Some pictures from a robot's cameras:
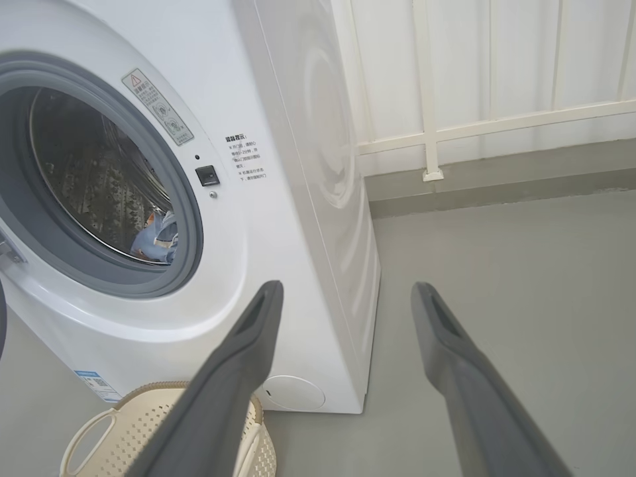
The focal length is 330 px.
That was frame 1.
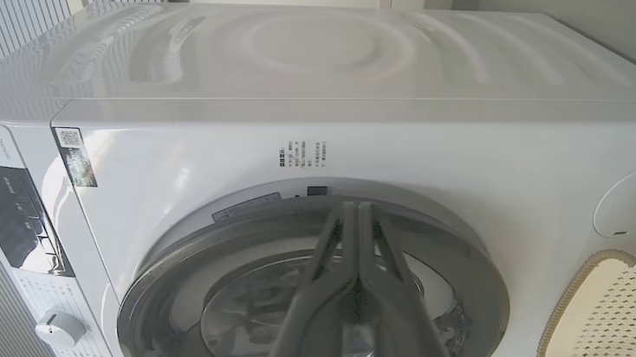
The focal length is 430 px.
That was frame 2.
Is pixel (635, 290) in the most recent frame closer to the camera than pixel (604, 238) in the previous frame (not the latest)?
yes
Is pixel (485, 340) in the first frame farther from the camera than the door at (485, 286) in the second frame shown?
yes
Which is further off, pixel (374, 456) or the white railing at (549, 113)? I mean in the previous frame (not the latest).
white railing at (549, 113)
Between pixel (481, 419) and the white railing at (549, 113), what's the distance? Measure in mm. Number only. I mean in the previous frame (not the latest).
1340
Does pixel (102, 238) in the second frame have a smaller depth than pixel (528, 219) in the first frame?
yes
